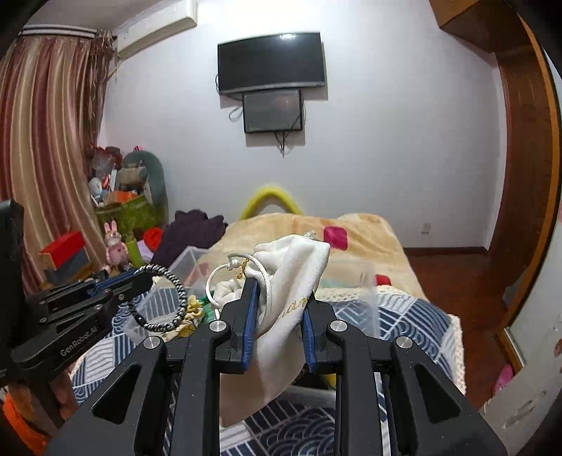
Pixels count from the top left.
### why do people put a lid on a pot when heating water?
It keeps the heat in so the water boils faster.

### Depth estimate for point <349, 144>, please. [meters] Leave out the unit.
1.34

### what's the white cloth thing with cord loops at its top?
It's a white drawstring pouch.

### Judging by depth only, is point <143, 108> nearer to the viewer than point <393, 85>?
no

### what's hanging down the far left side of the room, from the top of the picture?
It's a striped curtain.

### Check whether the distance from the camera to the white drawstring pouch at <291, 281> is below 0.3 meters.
yes

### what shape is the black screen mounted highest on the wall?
It's a wide rectangle.

